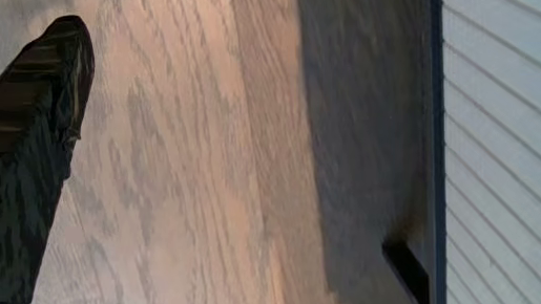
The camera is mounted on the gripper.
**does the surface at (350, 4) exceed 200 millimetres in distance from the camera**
yep

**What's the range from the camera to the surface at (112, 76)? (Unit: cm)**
43.8 centimetres

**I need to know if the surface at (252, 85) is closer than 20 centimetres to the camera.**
nope

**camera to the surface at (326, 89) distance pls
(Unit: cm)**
47.9 centimetres

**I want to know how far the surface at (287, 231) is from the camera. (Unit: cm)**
52.9 centimetres

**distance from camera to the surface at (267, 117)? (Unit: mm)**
479 millimetres

